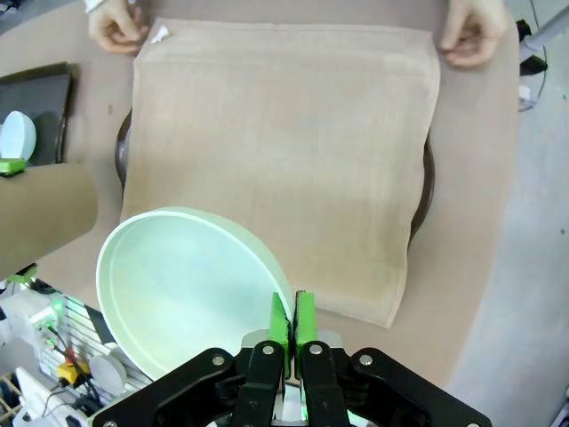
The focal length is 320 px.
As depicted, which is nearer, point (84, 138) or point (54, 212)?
point (54, 212)

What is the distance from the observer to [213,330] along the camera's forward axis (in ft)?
0.594

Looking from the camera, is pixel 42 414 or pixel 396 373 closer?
pixel 396 373

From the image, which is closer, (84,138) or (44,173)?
(44,173)

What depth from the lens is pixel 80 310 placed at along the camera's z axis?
0.713 metres

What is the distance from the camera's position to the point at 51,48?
47.1 centimetres

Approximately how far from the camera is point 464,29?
0.999 ft

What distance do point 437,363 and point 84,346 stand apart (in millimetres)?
869

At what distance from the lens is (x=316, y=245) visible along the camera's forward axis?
394 millimetres

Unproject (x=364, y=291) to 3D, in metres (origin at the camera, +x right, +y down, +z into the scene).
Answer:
(0.097, 0.087, 0.378)

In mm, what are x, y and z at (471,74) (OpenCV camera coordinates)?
(234, -183, 329)

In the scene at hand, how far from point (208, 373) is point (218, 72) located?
393 millimetres

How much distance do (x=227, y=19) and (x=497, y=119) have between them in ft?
1.267

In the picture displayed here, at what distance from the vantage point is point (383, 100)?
35.5 cm

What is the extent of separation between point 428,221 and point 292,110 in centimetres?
21.5

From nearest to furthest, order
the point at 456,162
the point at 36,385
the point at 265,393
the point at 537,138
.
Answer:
the point at 265,393, the point at 456,162, the point at 36,385, the point at 537,138

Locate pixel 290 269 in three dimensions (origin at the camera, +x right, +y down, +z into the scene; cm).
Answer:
(0.6, 6.1, 40.1)

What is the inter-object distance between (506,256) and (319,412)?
4.719 ft

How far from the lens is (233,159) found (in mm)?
406

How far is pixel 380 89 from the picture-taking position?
354 millimetres

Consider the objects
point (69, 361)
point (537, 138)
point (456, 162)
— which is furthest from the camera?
point (537, 138)

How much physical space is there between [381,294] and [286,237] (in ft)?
0.451

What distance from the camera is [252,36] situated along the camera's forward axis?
1.256 feet
